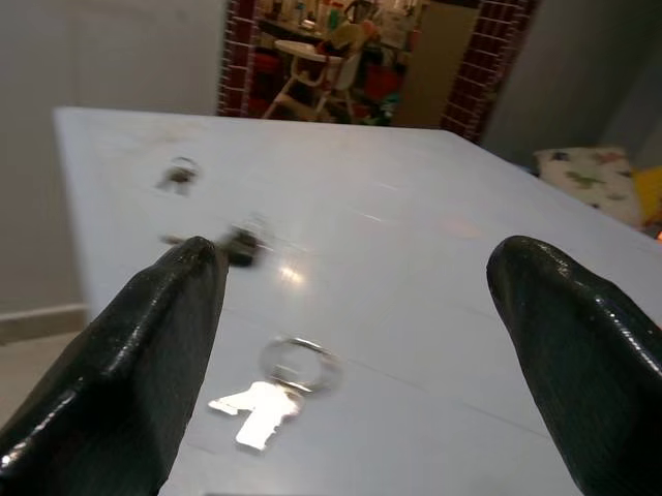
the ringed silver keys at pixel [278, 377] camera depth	25.9cm
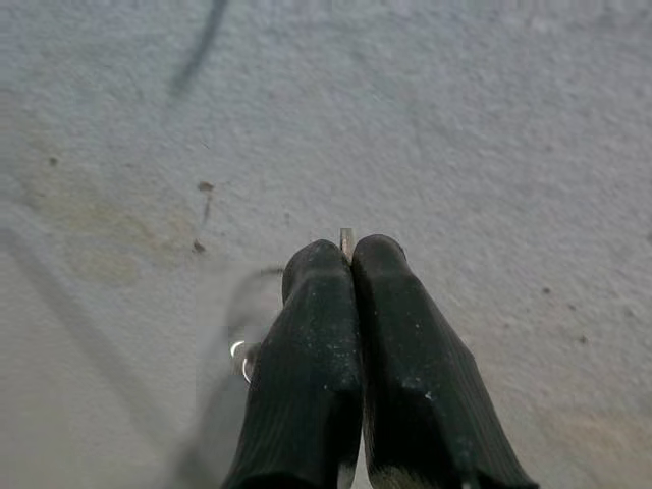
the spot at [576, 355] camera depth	12.3cm
